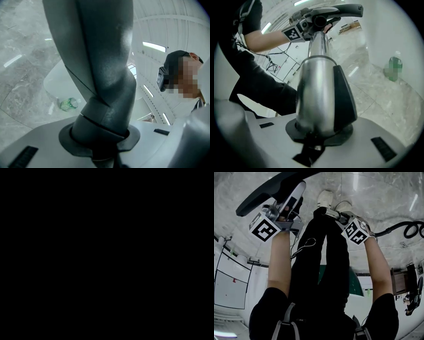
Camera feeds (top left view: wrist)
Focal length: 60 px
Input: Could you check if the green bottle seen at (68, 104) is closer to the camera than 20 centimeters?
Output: No
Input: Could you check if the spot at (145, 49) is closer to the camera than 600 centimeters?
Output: Yes
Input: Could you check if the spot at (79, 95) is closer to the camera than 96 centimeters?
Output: Yes
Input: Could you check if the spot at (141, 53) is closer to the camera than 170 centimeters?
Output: No
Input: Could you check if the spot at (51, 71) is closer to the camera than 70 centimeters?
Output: Yes
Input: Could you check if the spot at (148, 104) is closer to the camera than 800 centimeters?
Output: Yes
